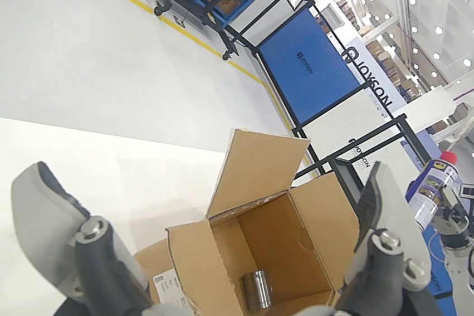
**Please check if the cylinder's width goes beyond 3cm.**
yes

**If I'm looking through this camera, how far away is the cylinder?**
54.3cm

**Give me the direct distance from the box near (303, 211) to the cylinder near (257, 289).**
18.9cm

